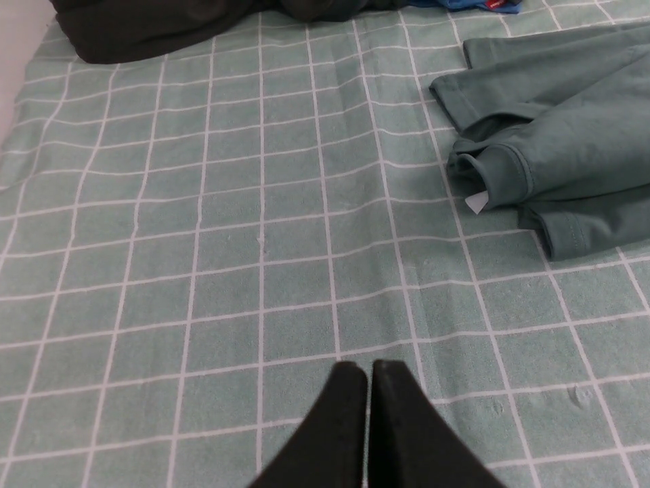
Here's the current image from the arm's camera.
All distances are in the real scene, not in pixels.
Prompt: How far from the spot at pixel (377, 395) is the spot at pixel (187, 385)? Answer in a sentence.
Response: They're about 29.0cm apart.

Prompt: I need to know which is nearer the camera, the spot at pixel (647, 83) or the spot at pixel (449, 25). Answer in a sentence.
Response: Pretty sure it's the spot at pixel (647, 83).

Prompt: Give the depth of the spot at pixel (212, 87) relative to the camera. Tell me briefly.
Response: Approximately 57.6cm.

